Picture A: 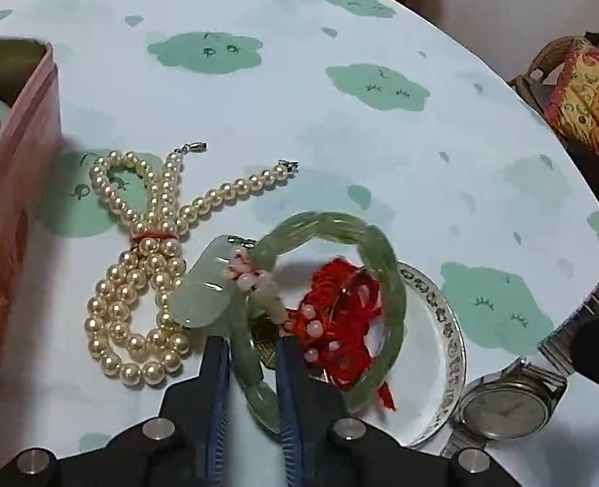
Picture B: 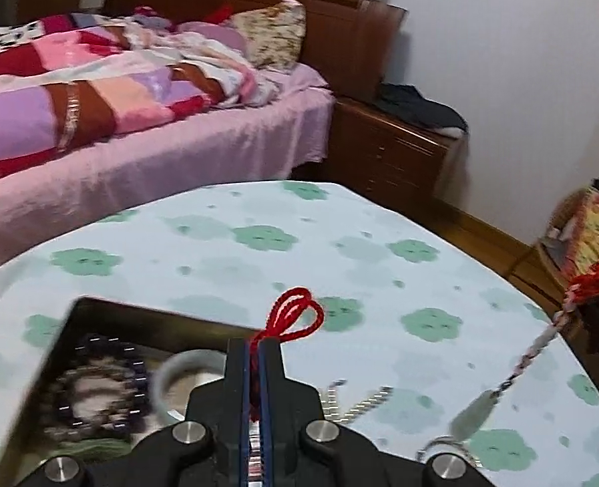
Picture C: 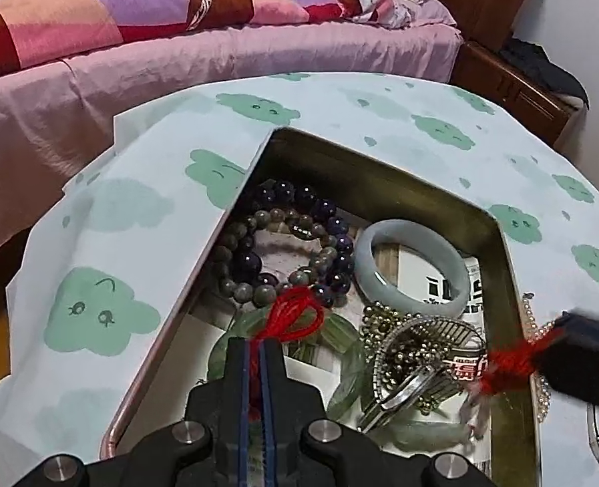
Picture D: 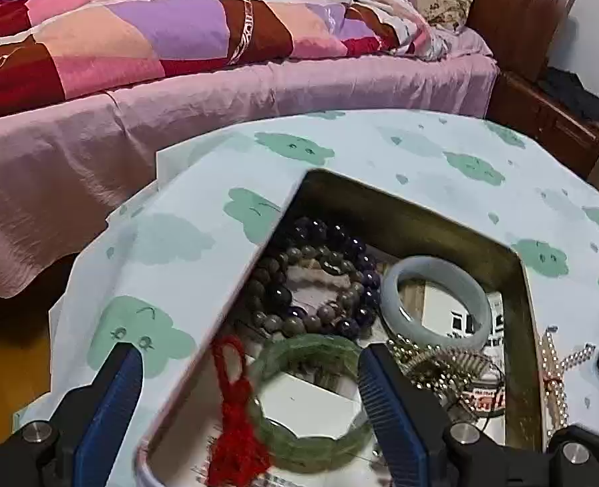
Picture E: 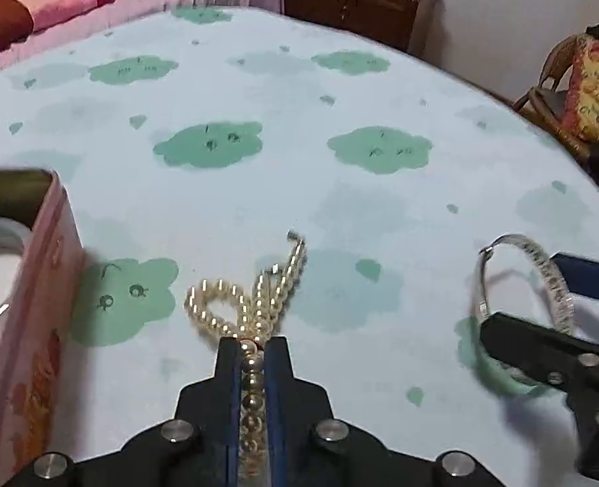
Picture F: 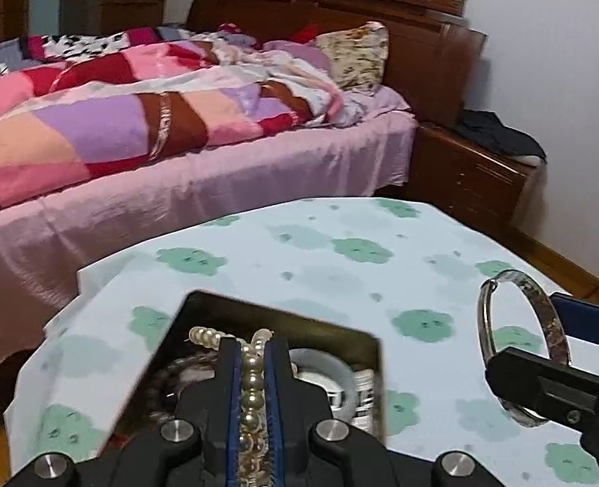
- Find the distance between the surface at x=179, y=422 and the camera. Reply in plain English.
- About 7.7cm.
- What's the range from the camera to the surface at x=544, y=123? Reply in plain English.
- 161.1cm or so.
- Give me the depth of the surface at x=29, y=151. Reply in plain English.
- The camera is 67.6cm from the surface at x=29, y=151.
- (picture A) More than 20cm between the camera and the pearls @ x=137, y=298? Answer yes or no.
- No
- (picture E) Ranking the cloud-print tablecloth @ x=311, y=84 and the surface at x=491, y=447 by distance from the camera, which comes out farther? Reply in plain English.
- That's the cloud-print tablecloth @ x=311, y=84.
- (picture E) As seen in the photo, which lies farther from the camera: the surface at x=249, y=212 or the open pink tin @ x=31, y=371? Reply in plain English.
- The surface at x=249, y=212 is more distant.
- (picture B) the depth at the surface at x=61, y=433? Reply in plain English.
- That's 19.3cm.
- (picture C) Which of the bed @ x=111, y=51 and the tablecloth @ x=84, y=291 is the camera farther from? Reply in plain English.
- I'd go with the bed.
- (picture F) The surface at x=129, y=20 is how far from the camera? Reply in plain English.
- I'd estimate 283.5cm.
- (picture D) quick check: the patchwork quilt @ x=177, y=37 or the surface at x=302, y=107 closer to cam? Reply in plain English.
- Pretty sure it's the patchwork quilt @ x=177, y=37.
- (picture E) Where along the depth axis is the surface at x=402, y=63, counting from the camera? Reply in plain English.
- Roughly 34.3cm.
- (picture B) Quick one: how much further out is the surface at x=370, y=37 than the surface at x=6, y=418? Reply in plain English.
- 144.0cm, approximately.
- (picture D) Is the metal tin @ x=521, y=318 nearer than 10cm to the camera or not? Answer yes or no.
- No
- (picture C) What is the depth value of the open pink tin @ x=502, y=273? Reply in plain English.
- Estimated at 20.7cm.
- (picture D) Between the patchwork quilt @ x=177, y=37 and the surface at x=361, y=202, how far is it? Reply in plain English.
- Around 67.7cm, point to point.
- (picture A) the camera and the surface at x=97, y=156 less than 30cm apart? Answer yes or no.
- Yes
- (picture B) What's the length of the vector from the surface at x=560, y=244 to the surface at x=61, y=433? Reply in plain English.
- About 133.4cm apart.
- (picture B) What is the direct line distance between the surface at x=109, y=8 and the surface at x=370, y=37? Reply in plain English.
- About 185.3cm, straight-line.
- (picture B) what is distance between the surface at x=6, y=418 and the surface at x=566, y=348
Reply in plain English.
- They're about 53.3cm apart.
